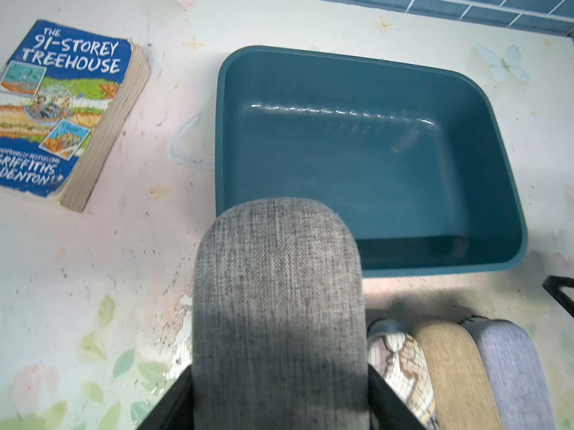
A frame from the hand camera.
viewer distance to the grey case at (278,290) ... 70 millimeters.
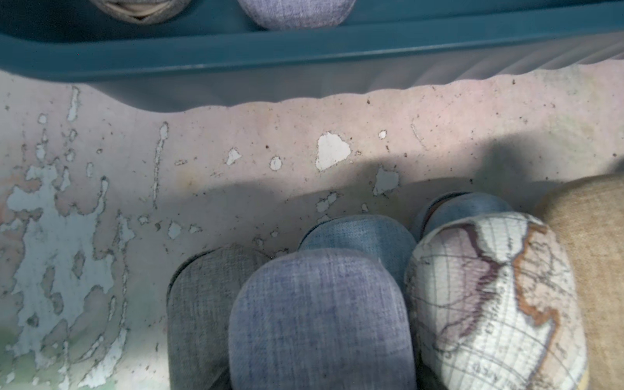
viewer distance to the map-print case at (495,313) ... 77 millimeters.
